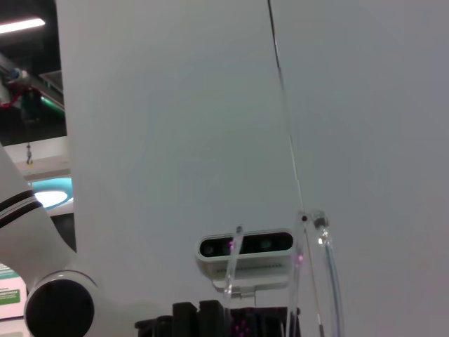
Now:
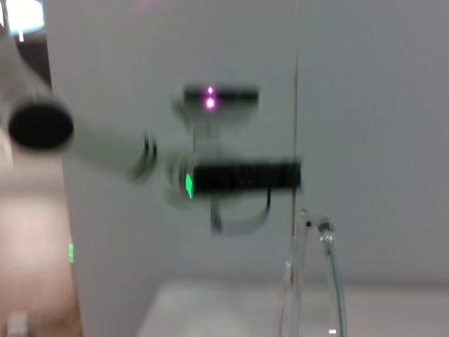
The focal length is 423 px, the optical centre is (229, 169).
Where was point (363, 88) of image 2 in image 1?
[372, 226]
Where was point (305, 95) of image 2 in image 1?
[318, 237]
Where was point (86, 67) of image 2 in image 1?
[110, 236]
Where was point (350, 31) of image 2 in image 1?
[348, 176]
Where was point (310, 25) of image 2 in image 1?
[310, 175]
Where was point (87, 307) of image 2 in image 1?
out of view
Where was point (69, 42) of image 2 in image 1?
[95, 215]
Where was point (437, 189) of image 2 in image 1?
out of view
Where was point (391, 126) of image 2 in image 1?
[409, 260]
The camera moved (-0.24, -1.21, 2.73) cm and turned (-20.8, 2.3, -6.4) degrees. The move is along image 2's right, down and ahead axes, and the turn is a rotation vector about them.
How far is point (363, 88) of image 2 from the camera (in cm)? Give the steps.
In image 1: (372, 226)
Lens distortion: small
Without the rotation = (372, 226) rotated by (20.8, -2.3, 6.4) degrees = (356, 86)
Shift in x = 356 - 363 = -7 px, too small to triangulate
Depth by eye: about 67.1 cm
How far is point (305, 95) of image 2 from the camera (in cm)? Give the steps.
In image 1: (318, 237)
Lens distortion: small
Without the rotation = (318, 237) rotated by (20.8, -2.3, 6.4) degrees = (301, 91)
Shift in x = 301 - 305 = -4 px, too small to triangulate
Depth by eye: about 67.9 cm
